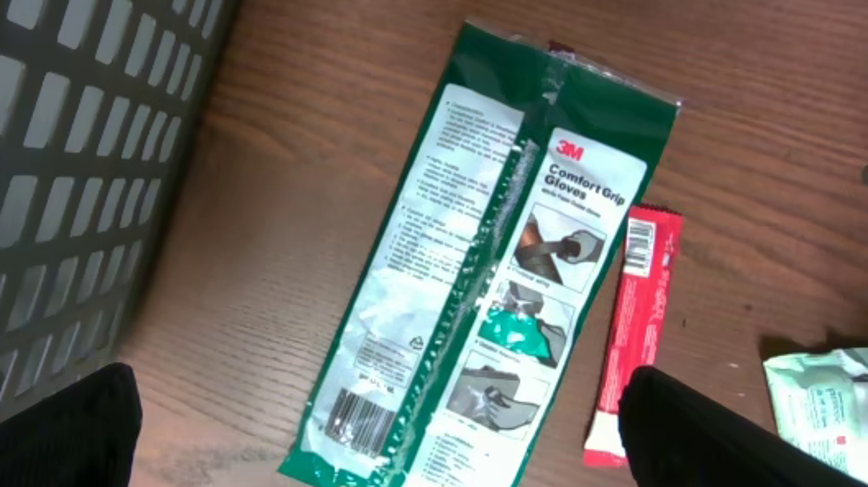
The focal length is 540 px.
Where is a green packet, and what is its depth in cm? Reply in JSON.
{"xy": [543, 133], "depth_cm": 31.6}
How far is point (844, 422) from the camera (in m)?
0.290
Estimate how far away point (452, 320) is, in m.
0.321
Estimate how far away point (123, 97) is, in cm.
22.4
